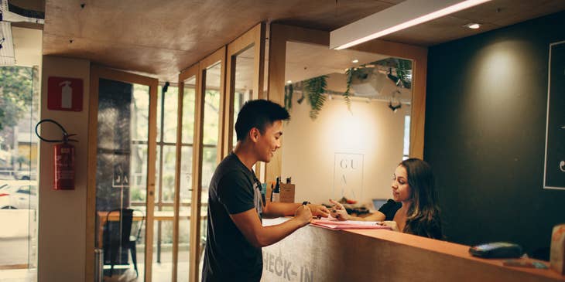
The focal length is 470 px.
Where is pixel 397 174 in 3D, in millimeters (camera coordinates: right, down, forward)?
(688, 204, 2807)

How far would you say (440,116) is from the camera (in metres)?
4.10

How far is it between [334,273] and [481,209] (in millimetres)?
1881

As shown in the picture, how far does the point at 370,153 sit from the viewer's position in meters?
4.81

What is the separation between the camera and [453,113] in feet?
13.1

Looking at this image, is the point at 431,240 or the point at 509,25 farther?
the point at 509,25

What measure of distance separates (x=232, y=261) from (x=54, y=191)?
3935 mm

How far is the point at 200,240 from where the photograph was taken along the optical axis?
199 inches

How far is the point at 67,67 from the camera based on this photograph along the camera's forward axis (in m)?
5.34

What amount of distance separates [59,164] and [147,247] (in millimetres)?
1667

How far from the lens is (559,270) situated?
1437mm

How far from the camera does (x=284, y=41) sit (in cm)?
356

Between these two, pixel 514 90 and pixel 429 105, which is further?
pixel 429 105

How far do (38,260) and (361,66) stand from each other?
4039 millimetres

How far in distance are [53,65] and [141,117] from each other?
124 cm

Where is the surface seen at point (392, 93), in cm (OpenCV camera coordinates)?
(102, -44, 438)

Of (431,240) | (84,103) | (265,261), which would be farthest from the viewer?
(84,103)

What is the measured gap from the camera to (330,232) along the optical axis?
2396 mm

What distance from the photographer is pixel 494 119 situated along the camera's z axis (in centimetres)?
366

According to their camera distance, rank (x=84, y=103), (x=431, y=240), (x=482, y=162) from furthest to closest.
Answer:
(x=84, y=103) → (x=482, y=162) → (x=431, y=240)

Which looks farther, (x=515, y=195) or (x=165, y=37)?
(x=165, y=37)

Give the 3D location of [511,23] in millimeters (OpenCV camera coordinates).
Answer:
(1710, -877, 3494)

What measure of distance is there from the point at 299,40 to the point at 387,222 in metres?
1.71
